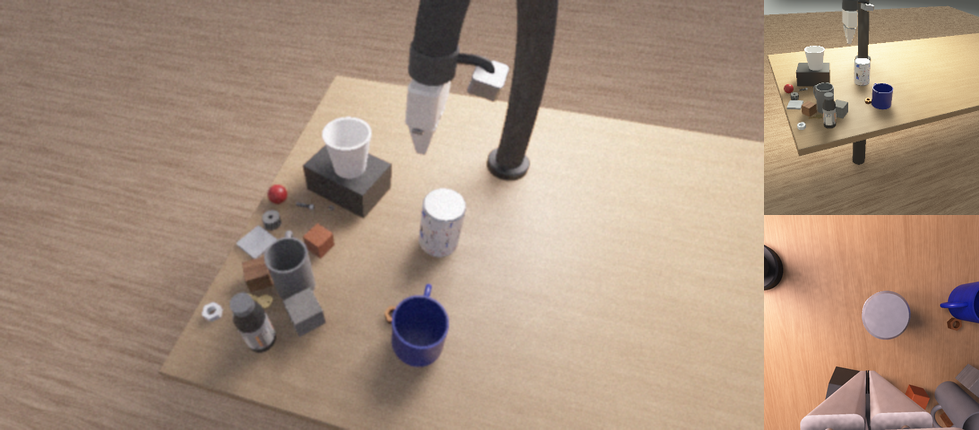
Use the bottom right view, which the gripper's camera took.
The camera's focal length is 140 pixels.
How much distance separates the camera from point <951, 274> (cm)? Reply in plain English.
Its depth is about 31.4 centimeters.
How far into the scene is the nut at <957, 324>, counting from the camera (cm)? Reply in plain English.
Somewhere near 32.5 centimeters.
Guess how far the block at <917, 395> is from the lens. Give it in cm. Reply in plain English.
31.1 centimeters.
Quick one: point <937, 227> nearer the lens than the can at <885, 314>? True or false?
false
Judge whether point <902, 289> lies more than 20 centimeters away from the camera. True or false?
true
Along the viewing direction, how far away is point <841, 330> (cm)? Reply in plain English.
It's about 32.1 centimeters away.
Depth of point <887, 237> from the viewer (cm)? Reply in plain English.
Its depth is about 29.7 centimeters.
